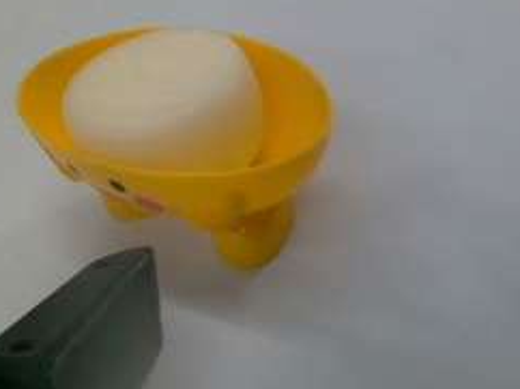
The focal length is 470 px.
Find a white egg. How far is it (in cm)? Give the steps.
Position in the image: (162, 97)
Opposite edges: (63, 99), (263, 99)
Apparent span = 263 - 63 = 200 px
True span ~ 6.9 cm
Distance = focal length * true span / apparent span = 470 * 6.9 / 200 = 16.2 cm
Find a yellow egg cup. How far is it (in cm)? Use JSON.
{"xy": [198, 196], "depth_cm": 13.8}
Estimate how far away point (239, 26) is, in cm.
29.3
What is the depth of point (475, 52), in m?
0.247
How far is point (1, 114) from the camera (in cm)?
26.4
